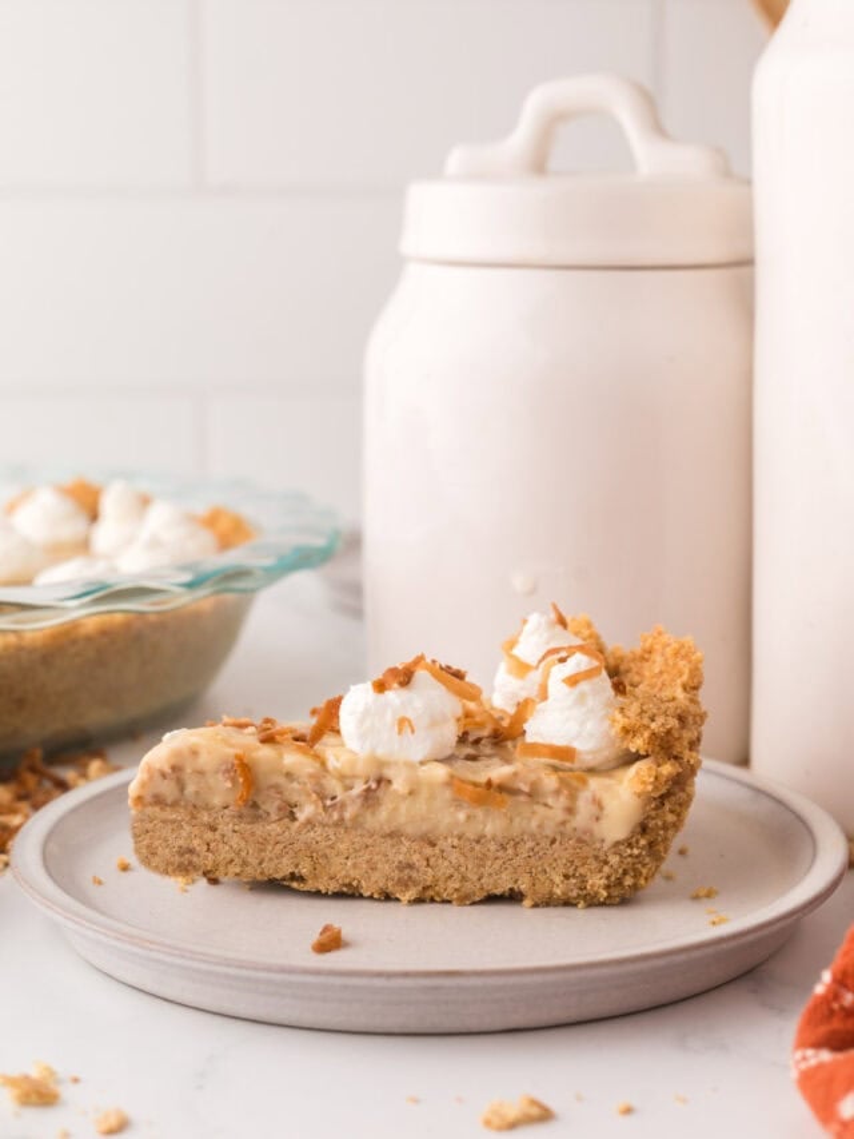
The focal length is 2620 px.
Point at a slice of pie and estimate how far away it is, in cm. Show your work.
Pixel: (446, 779)
Edge pixels: (134, 823), (698, 743)
Size in the image = √((698 − 134)² + (823 − 743)²) = 570 px
Physical size ≈ 11.9 cm
Depth = focal length × physical size ÷ size in the image = 2620 × 11.9 ÷ 570 = 54.7 cm
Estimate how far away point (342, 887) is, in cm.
54.9
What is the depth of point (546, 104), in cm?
66.8
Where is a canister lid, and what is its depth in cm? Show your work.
Pixel: (582, 206)
Edge pixels: (406, 200), (747, 190)
Size in the image = √((747 − 406)² + (200 − 190)²) = 341 px
Physical size ≈ 8.3 cm
Depth = focal length × physical size ÷ size in the image = 2620 × 8.3 ÷ 341 = 63.8 cm
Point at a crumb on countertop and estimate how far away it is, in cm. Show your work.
Pixel: (515, 1114)
Edge pixels: (481, 1118), (550, 1108)
Size in the image = √((550 − 481)² + (1118 − 1108)²) = 70 px
Physical size ≈ 1.3 cm
Depth = focal length × physical size ÷ size in the image = 2620 × 1.3 ÷ 70 = 48.7 cm
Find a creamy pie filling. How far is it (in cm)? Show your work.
Pixel: (390, 788)
Edge pixels: (138, 772), (646, 804)
Size in the image = √((646 − 138)² + (804 − 772)²) = 509 px
Physical size ≈ 10.6 cm
Depth = focal length × physical size ÷ size in the image = 2620 × 10.6 ÷ 509 = 54.6 cm
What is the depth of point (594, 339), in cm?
63.3
